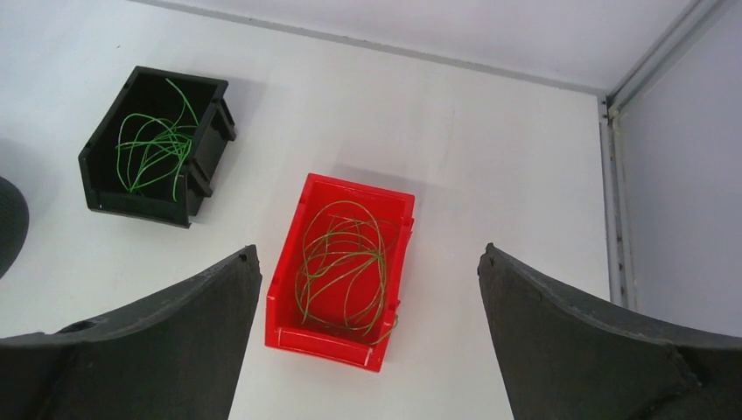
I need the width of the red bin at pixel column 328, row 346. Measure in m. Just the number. 0.119
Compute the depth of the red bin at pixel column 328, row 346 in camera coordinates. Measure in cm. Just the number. 36.5
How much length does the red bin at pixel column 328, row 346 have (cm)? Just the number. 18.0
